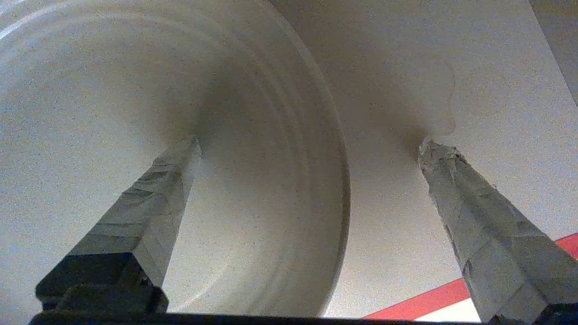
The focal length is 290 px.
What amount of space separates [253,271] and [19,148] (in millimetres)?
123

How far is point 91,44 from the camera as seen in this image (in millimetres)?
135

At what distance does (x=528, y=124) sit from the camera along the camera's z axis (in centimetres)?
13.1

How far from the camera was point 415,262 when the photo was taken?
5.19 inches

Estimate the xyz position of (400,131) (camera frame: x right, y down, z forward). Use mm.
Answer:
(52, -15, 136)

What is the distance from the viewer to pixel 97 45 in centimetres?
13.5

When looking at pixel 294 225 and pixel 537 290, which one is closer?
pixel 537 290

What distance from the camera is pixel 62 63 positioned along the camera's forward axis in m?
0.135

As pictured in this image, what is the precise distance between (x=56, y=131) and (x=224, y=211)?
87 millimetres

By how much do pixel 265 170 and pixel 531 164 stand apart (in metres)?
0.121

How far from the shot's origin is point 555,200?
129mm

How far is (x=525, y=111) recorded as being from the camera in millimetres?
131

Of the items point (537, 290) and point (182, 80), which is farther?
point (182, 80)

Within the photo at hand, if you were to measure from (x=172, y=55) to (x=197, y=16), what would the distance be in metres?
0.021

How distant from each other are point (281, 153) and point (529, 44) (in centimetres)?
12.3

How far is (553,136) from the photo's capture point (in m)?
0.130

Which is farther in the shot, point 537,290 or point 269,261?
point 269,261

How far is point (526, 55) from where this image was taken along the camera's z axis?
0.429ft

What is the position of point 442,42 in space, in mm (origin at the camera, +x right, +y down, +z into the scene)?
(72, -56, 135)

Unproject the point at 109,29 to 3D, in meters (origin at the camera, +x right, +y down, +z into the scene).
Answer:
(-0.083, -0.061, 0.133)

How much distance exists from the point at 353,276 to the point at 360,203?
0.034m
